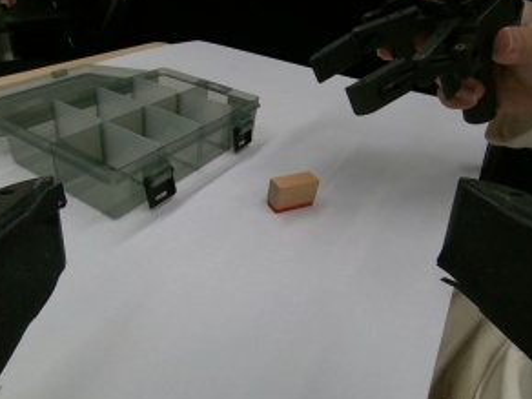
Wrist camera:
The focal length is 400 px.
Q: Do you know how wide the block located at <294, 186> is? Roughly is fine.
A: Around 1 inch, I'd say.
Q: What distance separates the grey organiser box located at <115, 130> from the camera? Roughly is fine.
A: Roughly 12 inches from the viewpoint.
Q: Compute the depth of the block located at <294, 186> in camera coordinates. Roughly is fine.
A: It's roughly 12 inches from the lens.
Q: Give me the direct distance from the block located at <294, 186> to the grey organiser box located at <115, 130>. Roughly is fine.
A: roughly 6 inches
